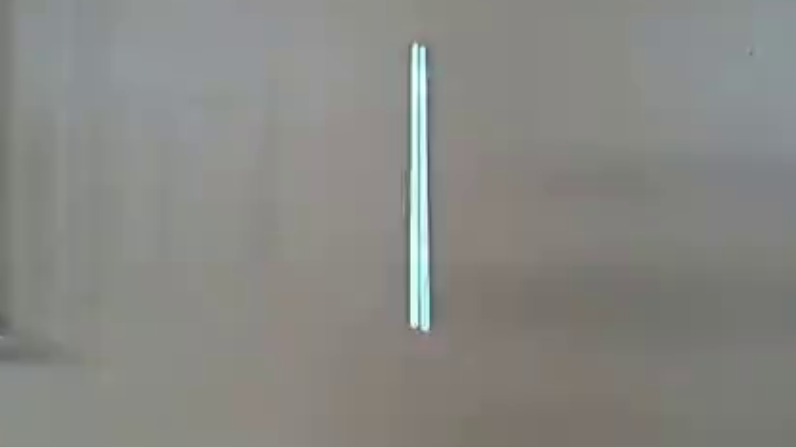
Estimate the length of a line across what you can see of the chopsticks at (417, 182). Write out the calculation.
Physical size: about 23.2 cm
Endpoints: (416, 42), (420, 331)
Size in pixels = sqrt((420 - 416)^2 + (331 - 42)^2) = 289 px
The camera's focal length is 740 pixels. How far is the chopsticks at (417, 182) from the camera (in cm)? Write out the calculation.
Depth = focal length * physical size / size in pixels = 740 * 23.2 / 289 = 59.4 cm
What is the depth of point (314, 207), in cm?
60.1
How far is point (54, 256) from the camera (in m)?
0.61
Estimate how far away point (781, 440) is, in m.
0.63
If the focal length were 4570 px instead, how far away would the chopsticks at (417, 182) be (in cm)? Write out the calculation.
Depth = focal length * physical size / size in pixels = 4570 * 23.2 / 289 = 366.9 cm
